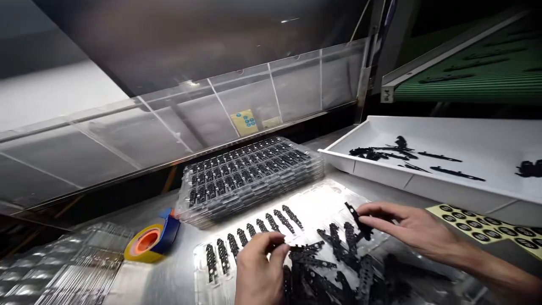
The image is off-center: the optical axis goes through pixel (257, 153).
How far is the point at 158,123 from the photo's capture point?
466 mm

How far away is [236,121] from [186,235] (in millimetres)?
552

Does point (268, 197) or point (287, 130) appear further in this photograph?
point (287, 130)

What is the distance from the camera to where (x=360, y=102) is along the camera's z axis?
26.44 inches

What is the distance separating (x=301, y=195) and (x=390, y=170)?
252mm

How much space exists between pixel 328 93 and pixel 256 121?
0.368 m

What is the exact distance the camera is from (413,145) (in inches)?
19.65

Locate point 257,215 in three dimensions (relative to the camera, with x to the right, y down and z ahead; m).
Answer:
(0.000, 0.258, 0.419)

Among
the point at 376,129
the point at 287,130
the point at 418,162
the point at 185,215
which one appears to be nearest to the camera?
the point at 185,215

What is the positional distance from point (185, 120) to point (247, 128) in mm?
239

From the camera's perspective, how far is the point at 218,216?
42.3 centimetres

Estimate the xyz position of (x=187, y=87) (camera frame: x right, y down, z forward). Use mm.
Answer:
(-223, -281, 424)

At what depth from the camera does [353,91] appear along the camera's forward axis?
25.79 inches

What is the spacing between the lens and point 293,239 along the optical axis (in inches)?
13.03

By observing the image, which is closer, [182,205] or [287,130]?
[182,205]

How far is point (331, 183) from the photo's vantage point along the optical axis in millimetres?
442

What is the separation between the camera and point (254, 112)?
0.544m

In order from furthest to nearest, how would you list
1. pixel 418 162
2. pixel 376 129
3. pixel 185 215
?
pixel 376 129 > pixel 418 162 > pixel 185 215

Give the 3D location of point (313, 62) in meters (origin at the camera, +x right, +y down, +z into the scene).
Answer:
(0.214, -0.468, 0.514)

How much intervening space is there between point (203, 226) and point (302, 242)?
0.974 ft

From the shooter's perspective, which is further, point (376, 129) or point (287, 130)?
point (287, 130)

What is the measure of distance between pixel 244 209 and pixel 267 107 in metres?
0.518

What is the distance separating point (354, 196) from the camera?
389mm
